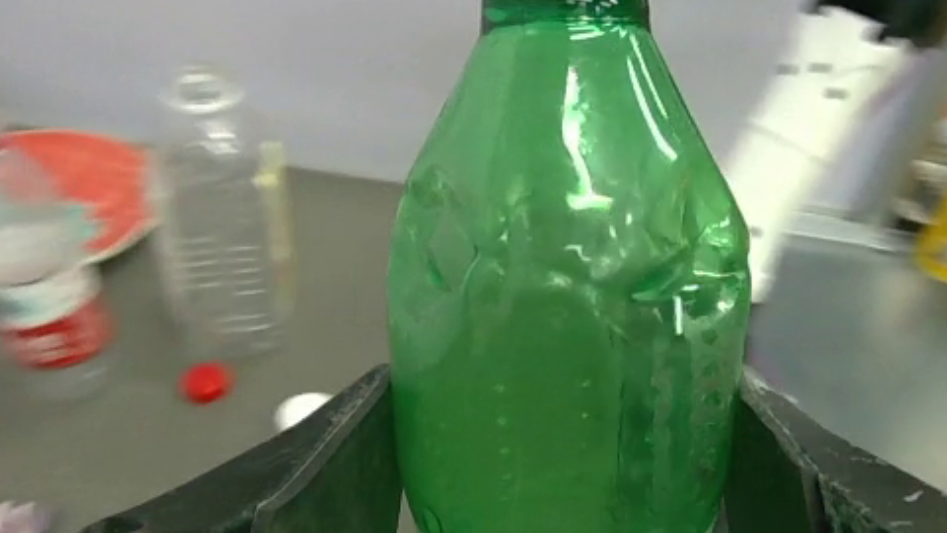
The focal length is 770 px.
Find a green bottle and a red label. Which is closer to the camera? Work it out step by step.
Green bottle: at (571, 293), depth ≈ 10.3 cm
Red label: at (66, 342), depth ≈ 51.9 cm
Compare the depths: 10.3 < 51.9
Answer: green bottle
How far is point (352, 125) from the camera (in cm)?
83.2
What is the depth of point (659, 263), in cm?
10.5
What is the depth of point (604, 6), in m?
0.108
